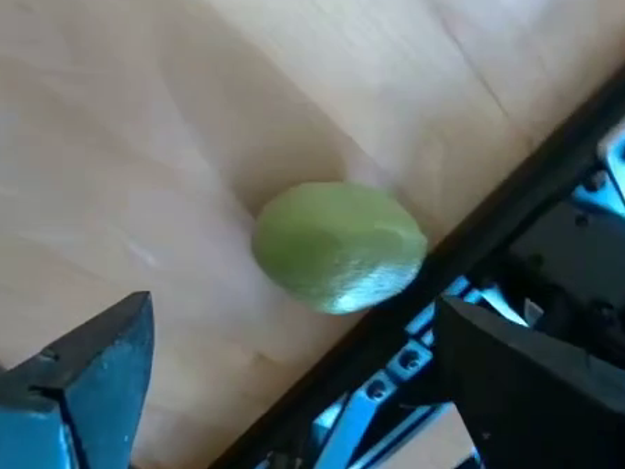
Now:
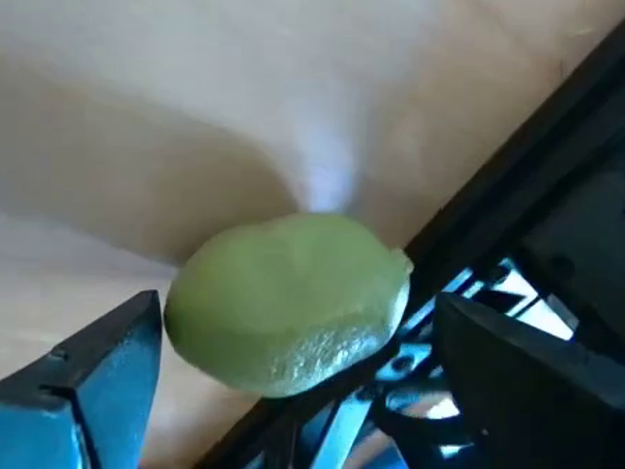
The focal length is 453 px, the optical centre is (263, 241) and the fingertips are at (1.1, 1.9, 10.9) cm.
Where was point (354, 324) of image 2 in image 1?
[392, 251]
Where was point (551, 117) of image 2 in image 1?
[526, 173]
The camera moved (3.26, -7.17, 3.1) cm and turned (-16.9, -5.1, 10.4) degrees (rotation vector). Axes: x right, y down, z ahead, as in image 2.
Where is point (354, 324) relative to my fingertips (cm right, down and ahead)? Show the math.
Match in image 1: (392, 251)
Lens distortion: small
Without the rotation = (392, 251) rotated by (16.9, 5.1, -10.4) degrees = (431, 83)
Parallax in y = 83 - 324 = -241 px
Pixels from centre = 83 - 241 = -158 px
Depth = (focal length · move down - pixels from centre · move ahead) / parallax = (453 · (-7.17) - (-158) · 3.1) / (-241) = (-3248.01 - (-489.8)) / (-241) = -2758.21 / (-241) = 11.4 cm
Right of the camera = (x - centre x) · depth / focal length = (354 - 263) · 11.4 / 453 = 2.3 cm
Down from the camera = (y - centre y) · depth / focal length = (324 - 241) · 11.4 / 453 = 2.1 cm
From the fingertips = (right, down, depth) - fingertips = (2.3, 2.1, 11.4) - (1.1, 1.9, 10.9) = (1.2, 0.2, 0.5) cm
Between the fingers? yes
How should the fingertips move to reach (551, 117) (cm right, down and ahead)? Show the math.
Match in image 1: (526, 173)
Lens distortion: small
Without the rotation = (526, 173) rotated by (16.9, 5.1, -10.4) degrees = (585, -45)
Parallax in y = -45 - 117 = -162 px
Pixels from centre = -45 - 241 = -286 px
Depth = (focal length · move down - pixels from centre · move ahead) / parallax = (453 · (-7.17) - (-286) · 3.1) / (-162) = (-3248.01 - (-886.6)) / (-162) = -2361.41 / (-162) = 14.6 cm
Right of the camera ≈ 9.4 cm
Down from the camera ≈ -4.1 cm
From the fingertips = (right, down, depth) - fingertips = (9.4, -4.1, 14.6) - (1.1, 1.9, 10.9) = (8.3, -6.0, 3.7) cm
Between the fingers? no
